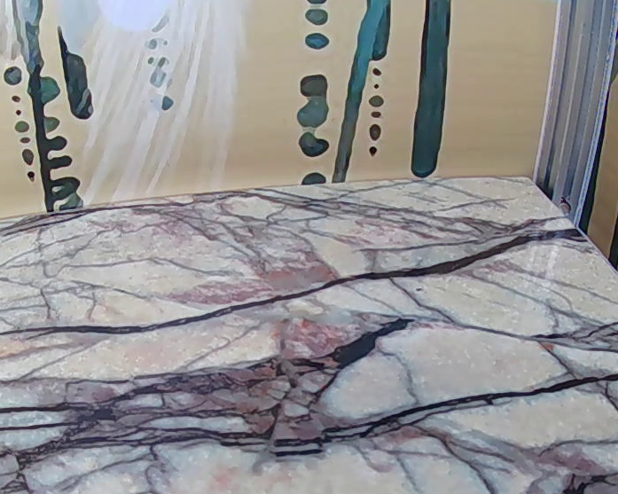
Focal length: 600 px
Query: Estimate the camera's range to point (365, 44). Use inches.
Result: ~16.3 in
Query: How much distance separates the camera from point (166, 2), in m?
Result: ~0.375 m
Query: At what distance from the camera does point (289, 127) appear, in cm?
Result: ~43.7 cm
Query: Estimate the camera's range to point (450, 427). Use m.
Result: ~0.239 m
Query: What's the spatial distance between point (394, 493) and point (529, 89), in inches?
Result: ~14.1 in
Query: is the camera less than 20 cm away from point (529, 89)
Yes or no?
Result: no
